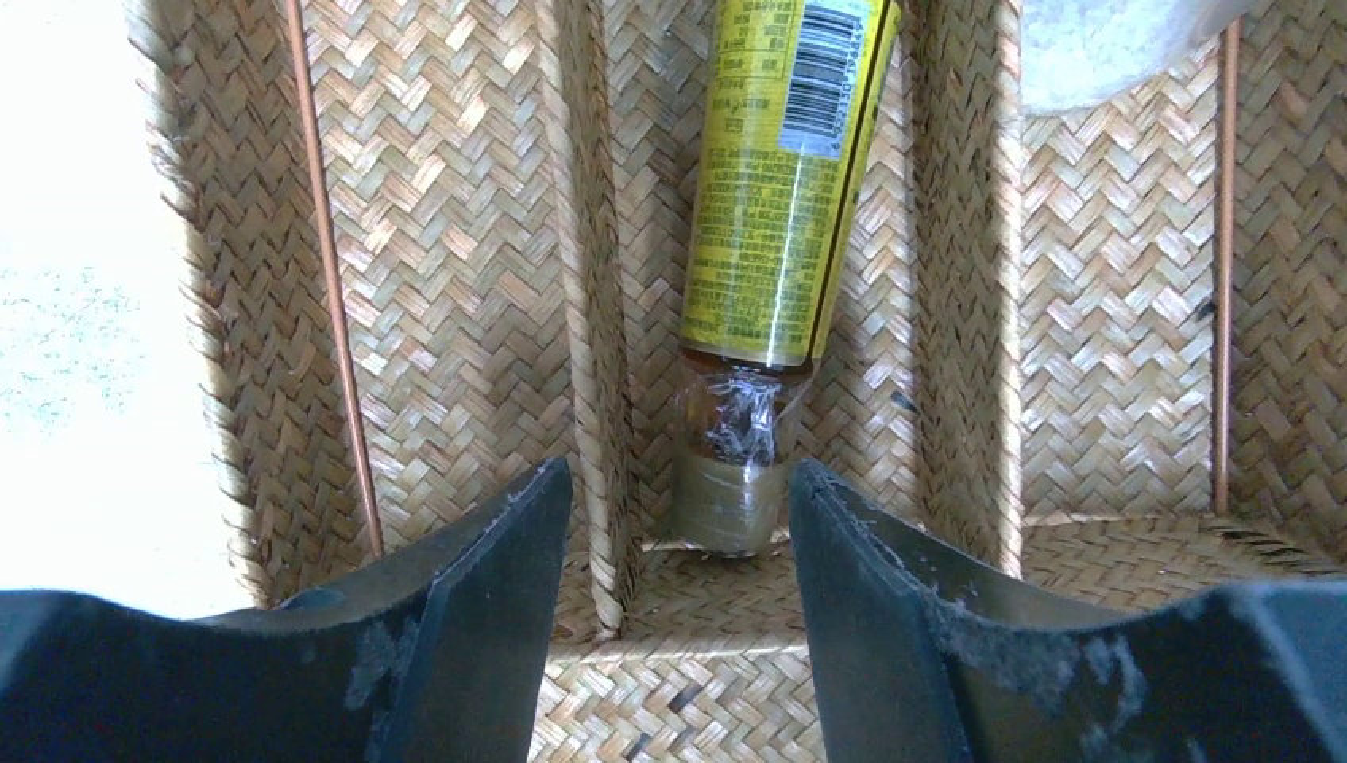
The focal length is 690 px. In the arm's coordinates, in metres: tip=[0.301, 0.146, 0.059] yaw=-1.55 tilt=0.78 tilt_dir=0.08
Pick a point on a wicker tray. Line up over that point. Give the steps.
Wicker tray: pixel (502, 102)
Spot straight below the gripper: (684, 449)
Offset right in the picture ≈ -0.052 m
Offset up in the picture ≈ 0.095 m
Picture right, in the arm's axes = (cos(yaw), sin(yaw)) = (cos(-1.55), sin(-1.55)) = (0.021, -1.000)
Picture up, in the arm's axes = (-sin(yaw), cos(yaw)) = (1.000, 0.021)
Move = offset right × picture right + offset up × picture up = -0.052 × (0.021, -1.000) + 0.095 × (1.000, 0.021) = (0.094, 0.054) m
Goal = tip + move = (0.301, 0.146) + (0.094, 0.054) = (0.395, 0.200) m
Length of the move = √(0.094² + 0.054²) = 0.108 m
Already lined up (within 0.02 m)? 0.108 ≥ 0.02, so no
